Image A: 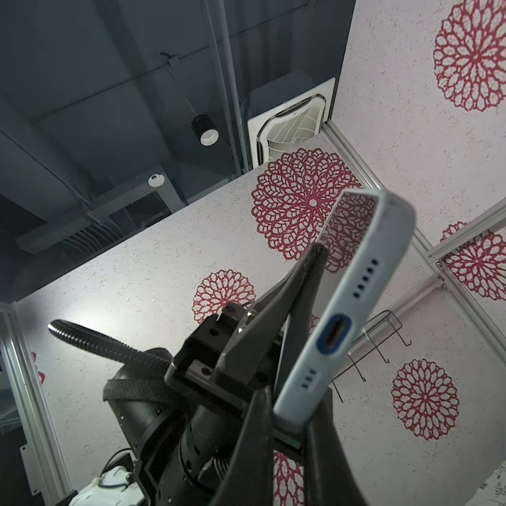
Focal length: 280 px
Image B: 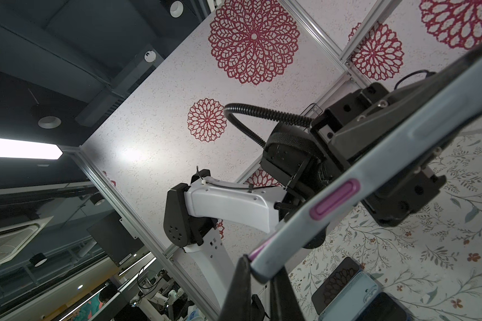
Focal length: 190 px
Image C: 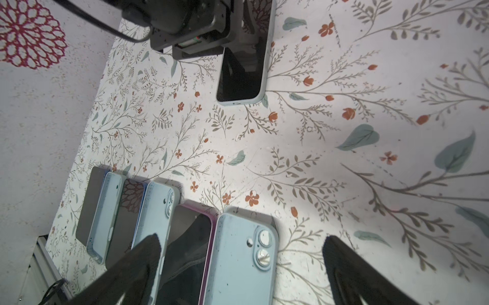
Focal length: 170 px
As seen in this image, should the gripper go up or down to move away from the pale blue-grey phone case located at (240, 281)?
Up

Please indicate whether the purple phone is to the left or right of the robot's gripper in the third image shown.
Left

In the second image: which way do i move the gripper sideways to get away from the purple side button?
Left

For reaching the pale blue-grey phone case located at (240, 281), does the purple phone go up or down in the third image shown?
Down

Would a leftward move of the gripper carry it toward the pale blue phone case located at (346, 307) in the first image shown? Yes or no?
No

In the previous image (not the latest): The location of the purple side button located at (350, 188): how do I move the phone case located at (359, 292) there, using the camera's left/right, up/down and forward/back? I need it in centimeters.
17.2 cm left / 25.2 cm up / 32.3 cm back

